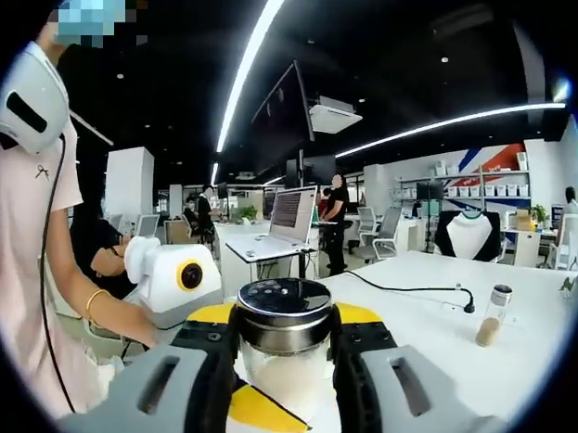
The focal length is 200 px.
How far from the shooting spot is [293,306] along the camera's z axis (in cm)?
9.4

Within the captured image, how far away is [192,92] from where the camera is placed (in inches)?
92.62

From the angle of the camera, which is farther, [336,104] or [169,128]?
[169,128]

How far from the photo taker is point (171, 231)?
15.423 ft

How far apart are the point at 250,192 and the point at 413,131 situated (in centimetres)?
536.9

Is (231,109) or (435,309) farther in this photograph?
(231,109)

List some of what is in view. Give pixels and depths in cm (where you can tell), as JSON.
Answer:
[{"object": "black cable", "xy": [412, 289]}, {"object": "metal lid", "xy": [284, 311], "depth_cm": 8.9}]

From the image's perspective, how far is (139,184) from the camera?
370.3 cm

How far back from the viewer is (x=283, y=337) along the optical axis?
0.267 feet

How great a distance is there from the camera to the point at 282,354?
0.268 feet

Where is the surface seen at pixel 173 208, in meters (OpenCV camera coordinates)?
(-3.759, -0.277, 5.610)

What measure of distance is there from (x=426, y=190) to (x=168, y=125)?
5.359 m

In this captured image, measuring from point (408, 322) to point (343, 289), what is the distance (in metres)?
0.268

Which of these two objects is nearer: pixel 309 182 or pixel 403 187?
pixel 309 182

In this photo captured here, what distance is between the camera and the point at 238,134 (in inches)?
164.51

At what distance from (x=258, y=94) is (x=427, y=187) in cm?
343.5

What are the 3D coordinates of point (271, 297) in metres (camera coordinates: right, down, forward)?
(-0.010, 0.045, 0.103)

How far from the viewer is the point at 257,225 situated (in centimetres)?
285.4
